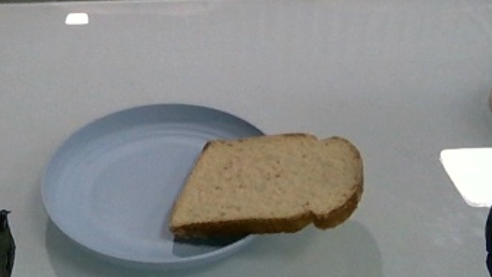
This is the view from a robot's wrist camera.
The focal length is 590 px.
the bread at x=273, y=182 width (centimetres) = 13.5
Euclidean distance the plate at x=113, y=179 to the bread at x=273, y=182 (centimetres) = 14.2
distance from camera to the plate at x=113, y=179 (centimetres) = 49.9
